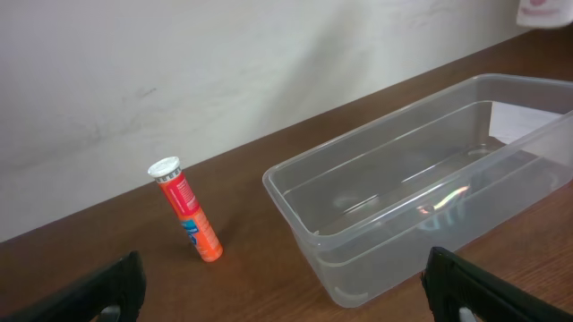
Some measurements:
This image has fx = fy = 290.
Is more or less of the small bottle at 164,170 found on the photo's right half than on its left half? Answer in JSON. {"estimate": "less"}
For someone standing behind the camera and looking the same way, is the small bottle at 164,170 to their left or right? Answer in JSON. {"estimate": "left"}
